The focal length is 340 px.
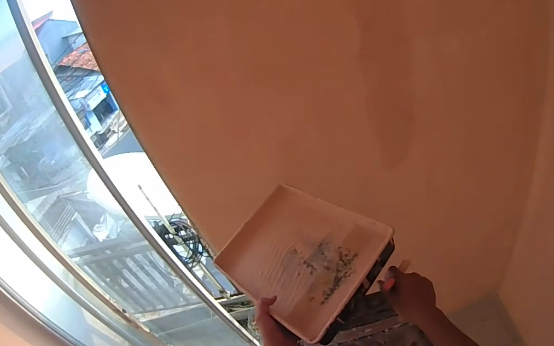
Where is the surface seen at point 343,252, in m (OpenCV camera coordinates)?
(0.142, 0.176, 0.716)

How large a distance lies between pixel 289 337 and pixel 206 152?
54.7 centimetres

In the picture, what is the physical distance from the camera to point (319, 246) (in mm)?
740

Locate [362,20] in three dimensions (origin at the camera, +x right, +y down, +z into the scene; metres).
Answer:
(0.207, -0.373, 0.747)

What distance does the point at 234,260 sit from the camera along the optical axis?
2.613ft

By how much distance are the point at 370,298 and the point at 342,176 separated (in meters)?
0.483

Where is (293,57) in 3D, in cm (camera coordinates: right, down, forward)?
(3.7, -28.1, 79.1)

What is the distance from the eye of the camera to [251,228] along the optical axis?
2.710 ft

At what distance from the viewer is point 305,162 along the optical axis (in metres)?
1.007

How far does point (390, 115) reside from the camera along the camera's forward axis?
91.5 centimetres

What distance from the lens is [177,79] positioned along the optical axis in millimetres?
779

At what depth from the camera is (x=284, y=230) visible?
0.795m

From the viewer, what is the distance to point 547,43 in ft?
2.442

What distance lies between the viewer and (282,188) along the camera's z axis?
0.862 metres

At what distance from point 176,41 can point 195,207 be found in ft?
1.769

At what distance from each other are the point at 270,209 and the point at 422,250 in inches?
36.39

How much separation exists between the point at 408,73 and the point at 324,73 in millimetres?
238
